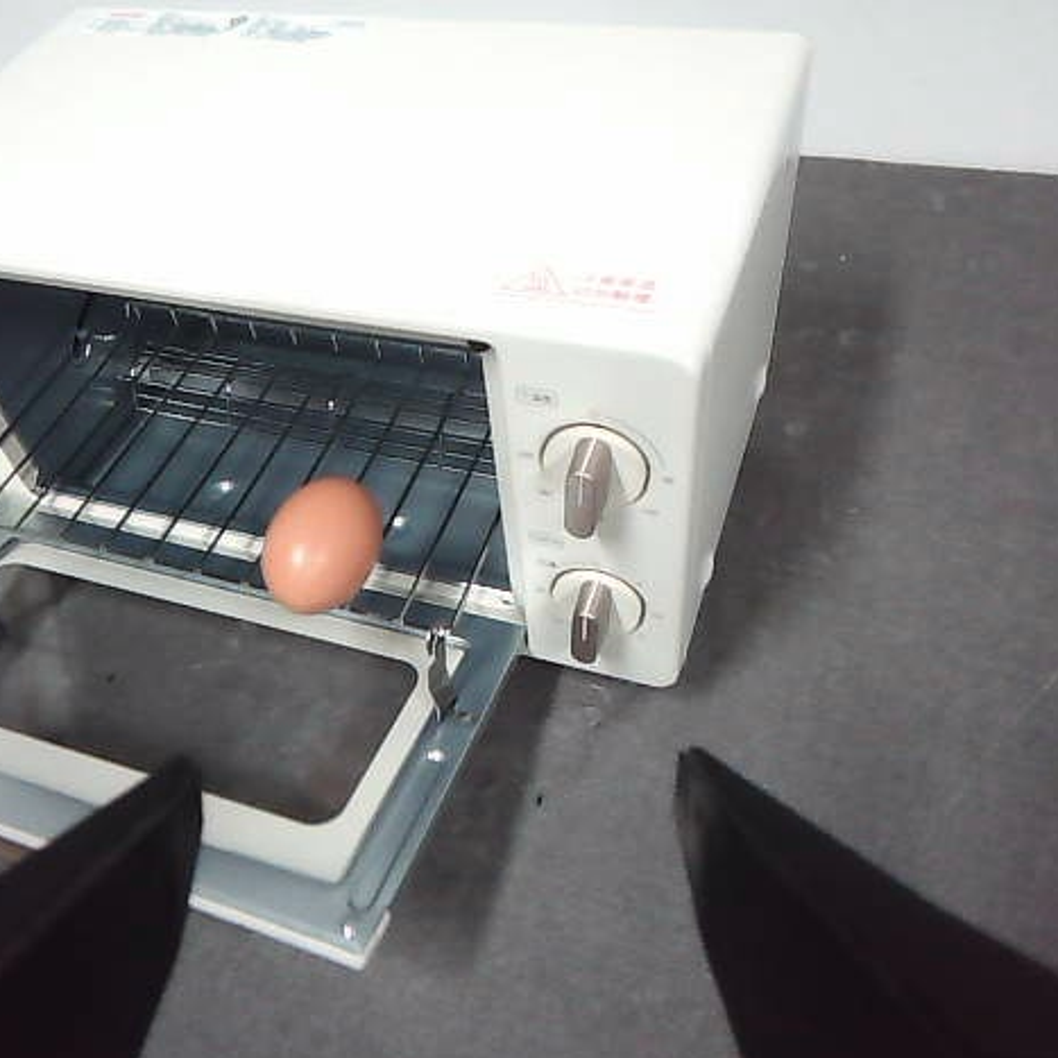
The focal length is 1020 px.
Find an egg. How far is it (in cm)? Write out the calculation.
Position in the image: (325, 531)
Edge pixels: (283, 602), (361, 485)
Apparent span = √((361 − 283)² + (602 − 485)²) = 141 px
Physical span ≈ 5.8 cm
Depth = focal length × physical span / apparent span = 1020 × 5.8 / 141 = 42.0 cm
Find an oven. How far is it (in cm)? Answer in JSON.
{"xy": [216, 261], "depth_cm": 35.3}
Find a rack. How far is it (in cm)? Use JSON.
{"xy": [171, 424], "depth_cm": 58.6}
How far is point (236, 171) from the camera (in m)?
0.39
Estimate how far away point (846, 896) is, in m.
0.09
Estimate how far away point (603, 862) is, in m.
0.41
